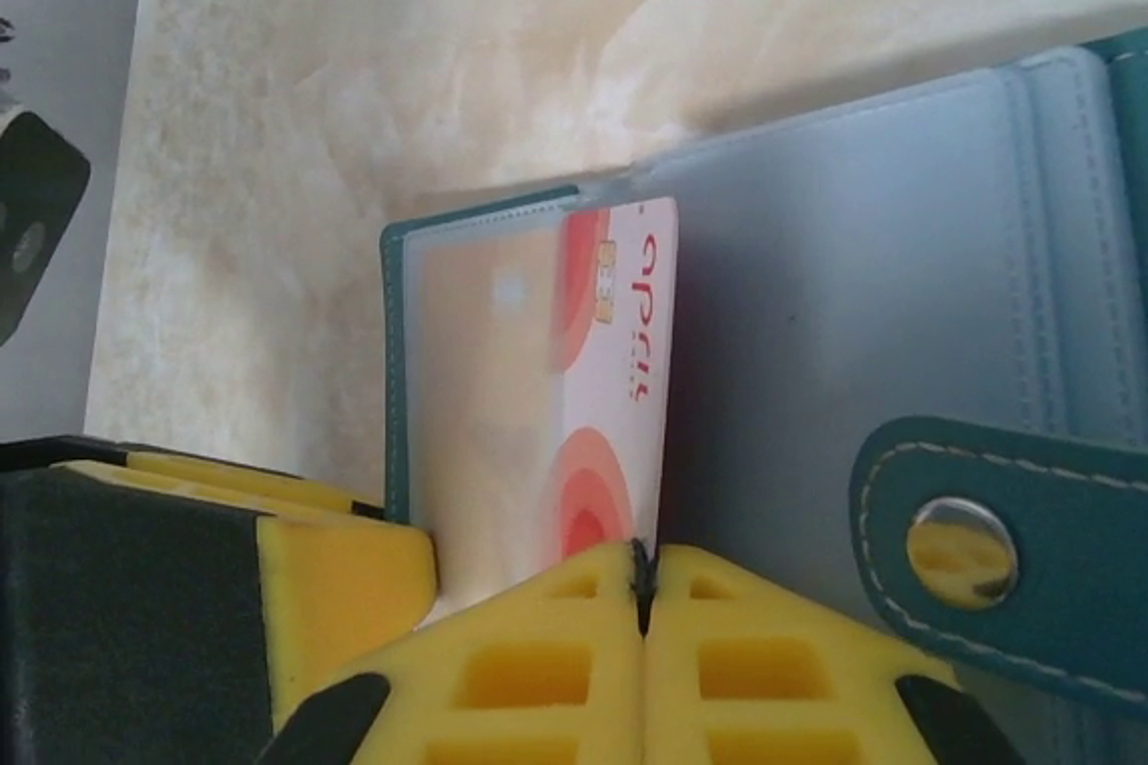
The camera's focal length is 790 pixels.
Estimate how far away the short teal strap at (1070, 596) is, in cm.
7.0
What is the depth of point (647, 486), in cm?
9.6
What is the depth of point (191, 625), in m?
0.12
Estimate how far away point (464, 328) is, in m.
0.15
